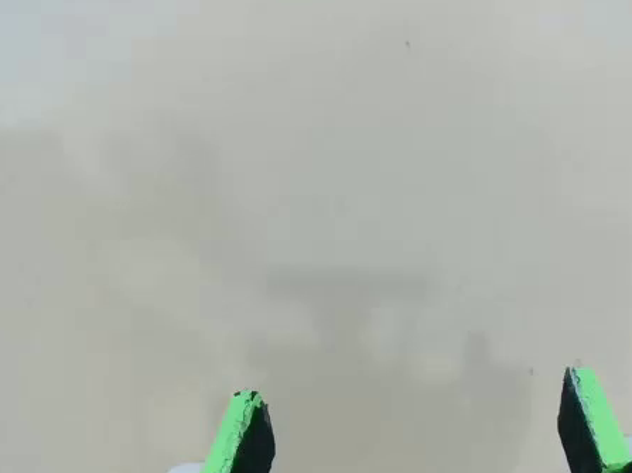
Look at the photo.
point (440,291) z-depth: 25.1 cm.
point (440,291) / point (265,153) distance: 11.4 cm.
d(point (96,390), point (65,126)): 14.7 cm.
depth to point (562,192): 25.9 cm.
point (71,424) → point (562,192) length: 29.6 cm.
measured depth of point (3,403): 24.4 cm.
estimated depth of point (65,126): 26.7 cm.
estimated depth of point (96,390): 24.5 cm.
